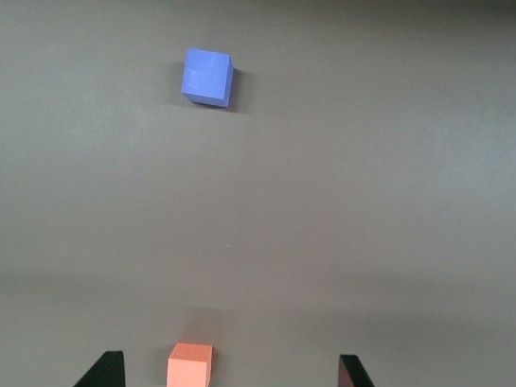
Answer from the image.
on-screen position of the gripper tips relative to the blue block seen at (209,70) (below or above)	below
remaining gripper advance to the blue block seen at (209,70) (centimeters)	37
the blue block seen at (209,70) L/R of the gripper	left
